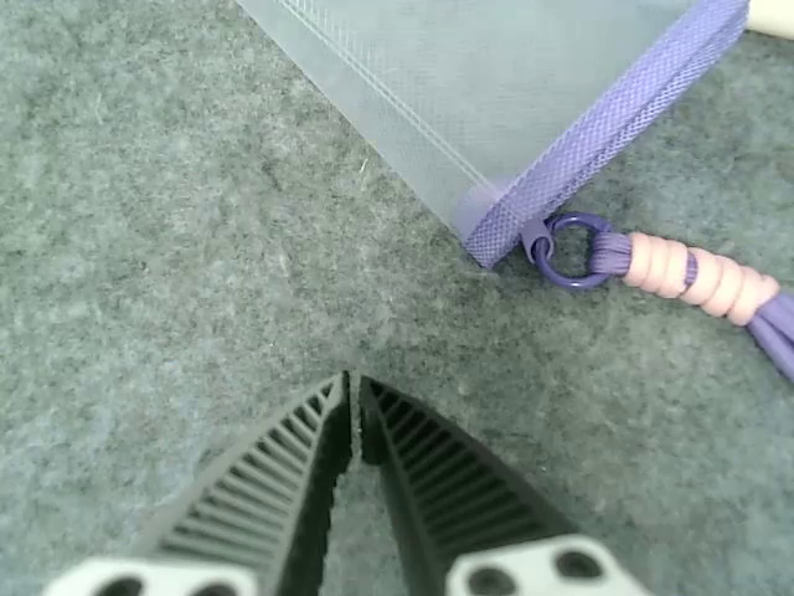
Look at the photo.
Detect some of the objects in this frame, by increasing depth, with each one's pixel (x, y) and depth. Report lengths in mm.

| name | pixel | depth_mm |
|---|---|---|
| purple pink cord keychain | [749, 298] | 152 |
| cream plastic object | [722, 287] | 153 |
| purple mesh pouch | [494, 113] | 178 |

